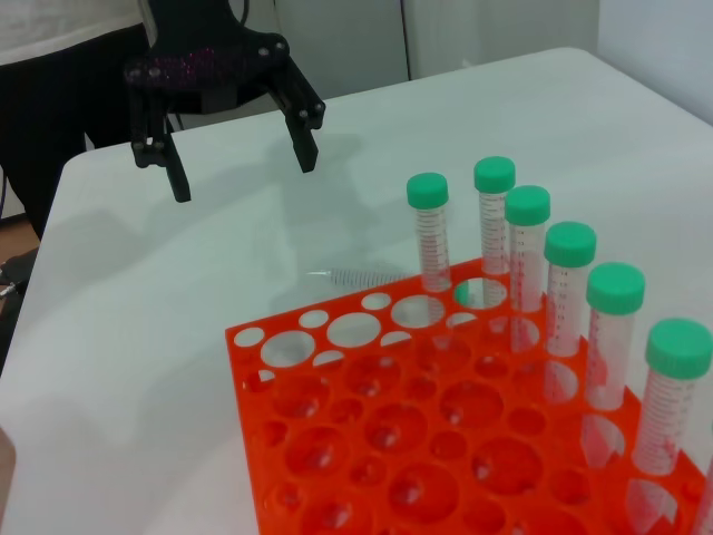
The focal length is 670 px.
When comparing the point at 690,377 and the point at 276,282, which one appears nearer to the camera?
the point at 690,377

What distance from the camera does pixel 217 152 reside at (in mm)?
698

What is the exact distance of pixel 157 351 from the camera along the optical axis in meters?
0.461

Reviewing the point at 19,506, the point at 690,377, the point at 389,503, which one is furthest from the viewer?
the point at 19,506

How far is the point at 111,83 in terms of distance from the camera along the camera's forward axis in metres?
1.186

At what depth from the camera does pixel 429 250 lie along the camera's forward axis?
374 millimetres

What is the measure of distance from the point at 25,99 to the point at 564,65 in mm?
844

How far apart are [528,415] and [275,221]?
323 millimetres

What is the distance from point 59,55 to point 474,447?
3.428 ft

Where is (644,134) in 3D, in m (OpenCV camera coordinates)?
(0.254, -0.122, 0.617)

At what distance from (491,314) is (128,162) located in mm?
478

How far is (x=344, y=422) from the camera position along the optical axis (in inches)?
13.04

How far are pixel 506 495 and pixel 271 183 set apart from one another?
0.411 meters

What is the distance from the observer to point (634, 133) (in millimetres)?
621

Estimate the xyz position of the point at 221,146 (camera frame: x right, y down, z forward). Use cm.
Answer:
(-15.0, -12.9, 71.0)

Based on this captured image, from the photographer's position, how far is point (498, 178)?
35.0cm

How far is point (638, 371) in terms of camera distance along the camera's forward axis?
389 millimetres

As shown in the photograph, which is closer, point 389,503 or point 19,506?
point 389,503

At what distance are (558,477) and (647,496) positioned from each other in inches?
1.38

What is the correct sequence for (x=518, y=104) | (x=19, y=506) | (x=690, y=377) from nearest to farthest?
(x=690, y=377) → (x=19, y=506) → (x=518, y=104)

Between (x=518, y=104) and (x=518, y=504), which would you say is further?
(x=518, y=104)

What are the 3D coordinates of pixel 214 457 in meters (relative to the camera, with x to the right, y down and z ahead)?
(-0.084, 0.106, 0.382)

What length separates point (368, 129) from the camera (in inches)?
27.59
